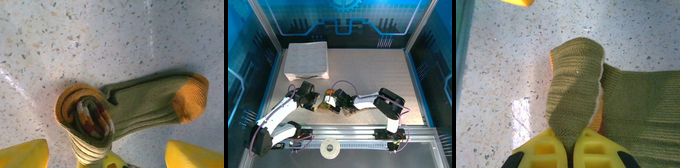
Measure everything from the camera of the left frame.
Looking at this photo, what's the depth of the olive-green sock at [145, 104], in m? About 0.189 m.
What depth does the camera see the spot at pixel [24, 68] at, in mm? About 122 mm.
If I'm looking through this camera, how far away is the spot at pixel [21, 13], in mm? About 102 mm.
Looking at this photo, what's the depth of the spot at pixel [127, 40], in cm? About 14.3 cm.
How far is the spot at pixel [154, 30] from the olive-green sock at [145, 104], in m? About 0.082 m.
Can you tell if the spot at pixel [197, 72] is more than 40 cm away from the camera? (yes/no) No.
